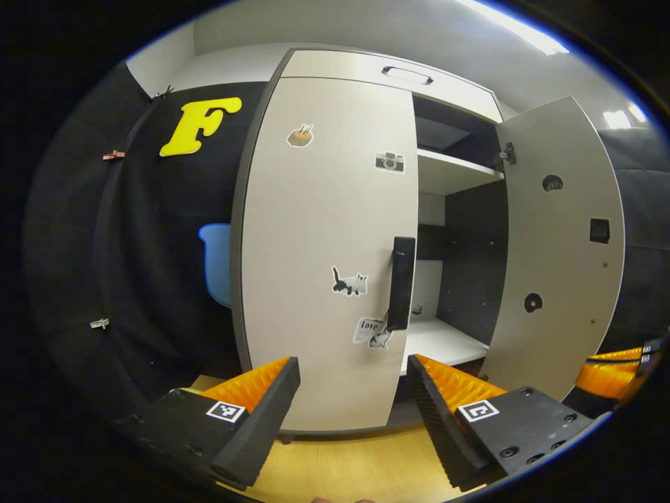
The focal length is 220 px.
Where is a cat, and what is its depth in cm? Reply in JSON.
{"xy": [350, 281], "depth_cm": 30.9}
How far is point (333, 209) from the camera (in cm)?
29.8
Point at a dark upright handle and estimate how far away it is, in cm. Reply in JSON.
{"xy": [401, 283], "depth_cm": 28.7}
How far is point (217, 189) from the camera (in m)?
0.60
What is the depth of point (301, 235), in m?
0.29
